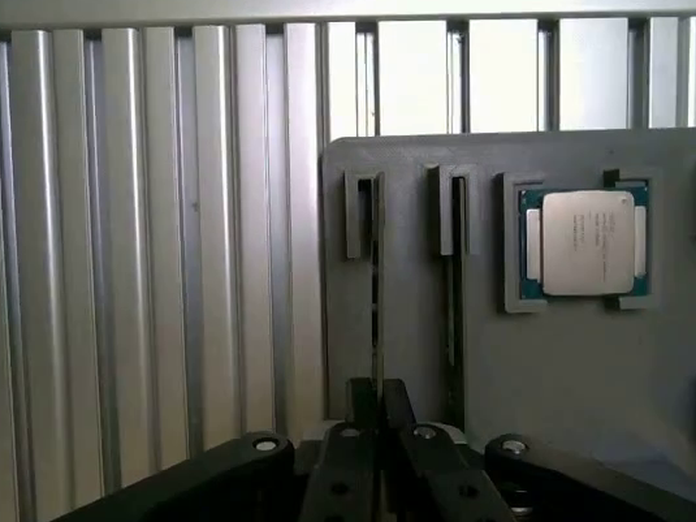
Looking at this photo, what's the depth of the grey holder block located at 570,372 (centimetres)? A rough figure will do. 22cm
Please report the distance between the lens and the point at 669,205. (Unit: centimetres) A rough figure will do. 22cm
How much distance separates the camera from the silver processor located at 583,244 (centimetres)? A rough figure will do. 21cm
Straight-line distance, the ram located at 377,306 to the grey holder block located at 570,372 (centimetres)? A rough figure will do. 9cm
Report the depth value at the ram located at 377,306. (Unit: centimetres) A rough figure will do. 22cm
distance from camera to the point at 145,319 (centimetres)? A rough figure will do. 23cm
From where this photo was taken, how far away is the point at 626,223 (centimetres)? A rough figure will do. 21cm
